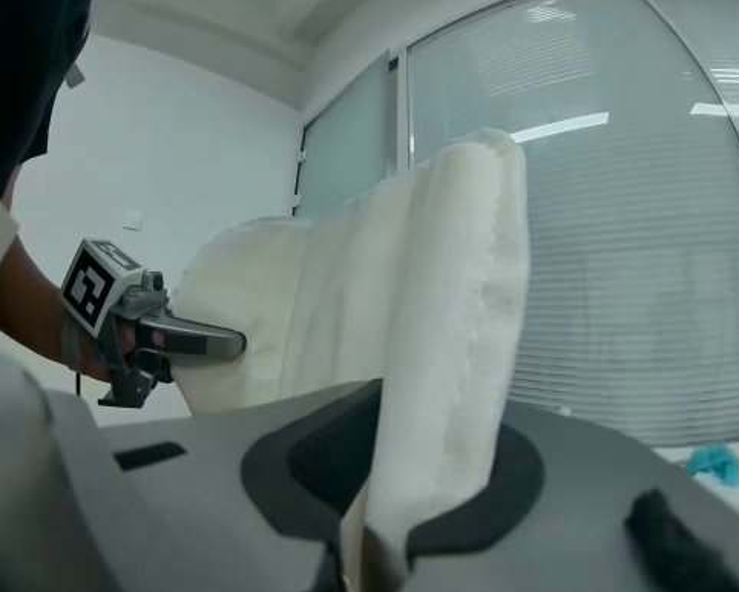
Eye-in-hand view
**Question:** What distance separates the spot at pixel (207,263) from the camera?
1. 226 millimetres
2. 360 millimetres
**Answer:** 1

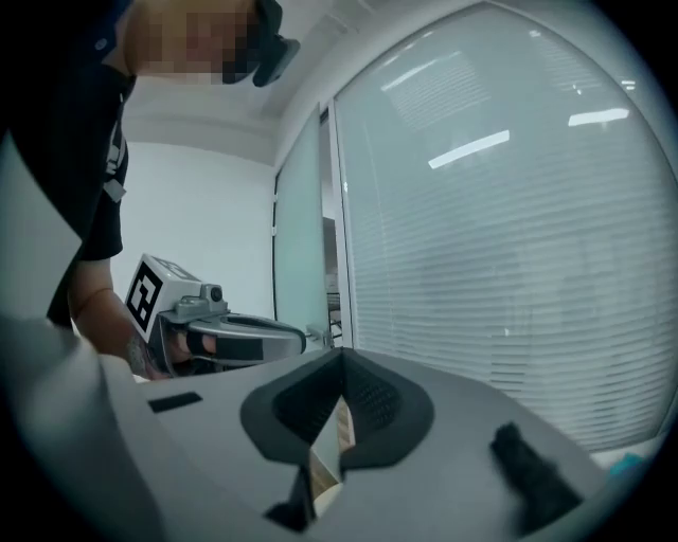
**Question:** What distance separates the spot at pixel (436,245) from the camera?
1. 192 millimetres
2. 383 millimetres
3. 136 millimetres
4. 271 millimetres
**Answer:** 2

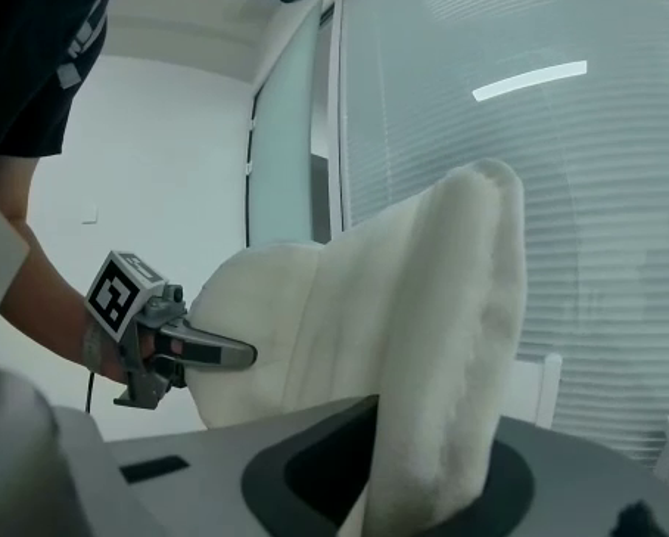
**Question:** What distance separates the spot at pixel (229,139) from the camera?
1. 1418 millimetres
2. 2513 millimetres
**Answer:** 1

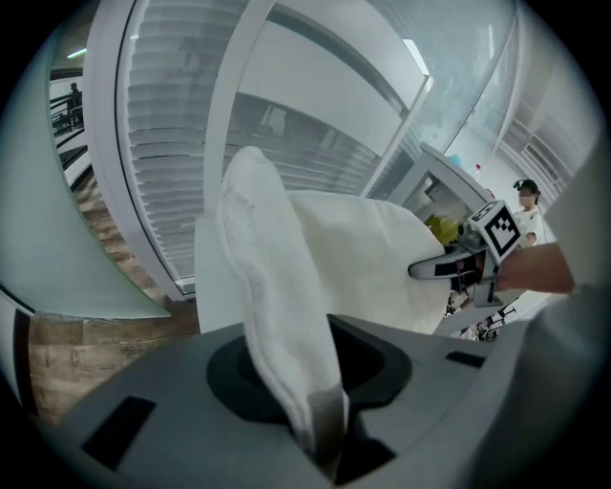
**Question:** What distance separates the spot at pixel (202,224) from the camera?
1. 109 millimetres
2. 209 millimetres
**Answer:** 2

